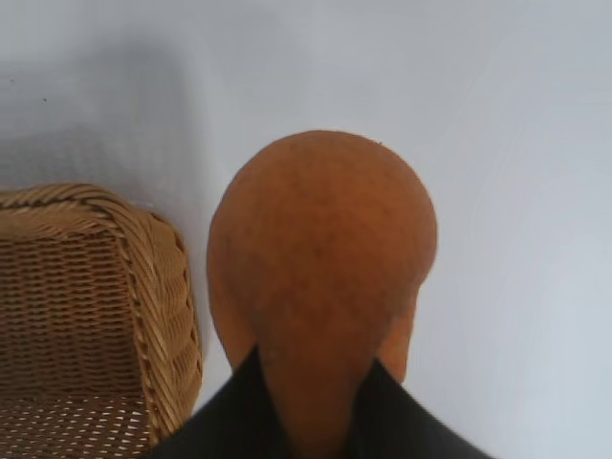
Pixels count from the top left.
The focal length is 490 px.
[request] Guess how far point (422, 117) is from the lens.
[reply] about 0.295 metres
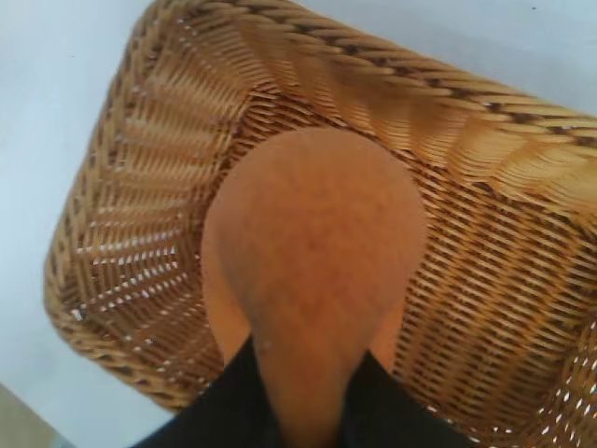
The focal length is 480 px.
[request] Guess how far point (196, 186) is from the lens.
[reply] about 0.285 metres
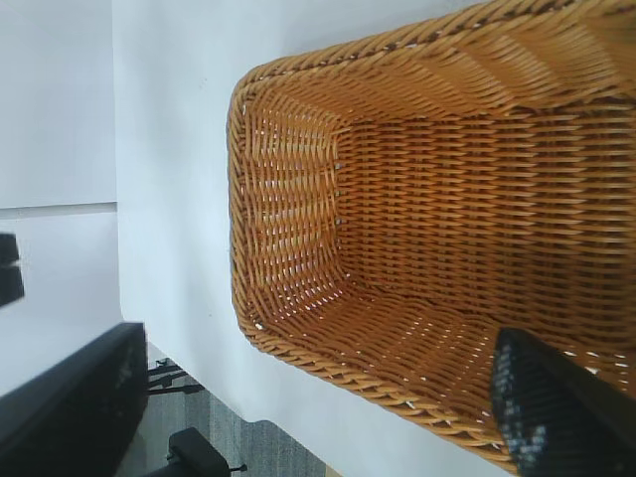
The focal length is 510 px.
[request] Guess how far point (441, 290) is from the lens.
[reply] about 0.316 metres
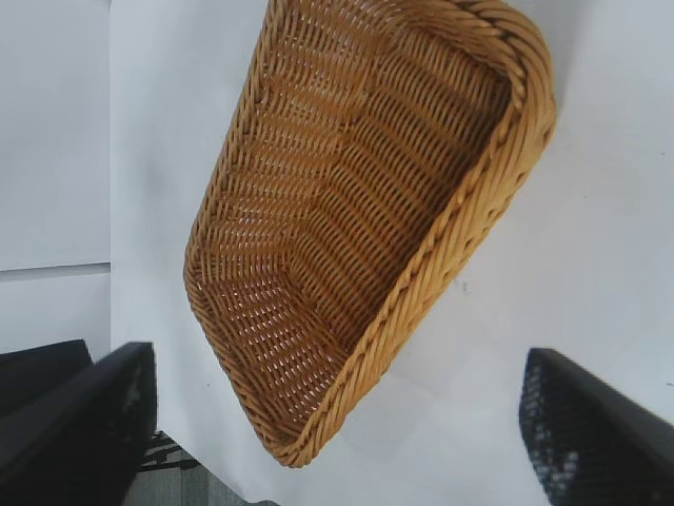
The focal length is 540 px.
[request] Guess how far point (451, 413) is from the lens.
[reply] about 0.320 metres
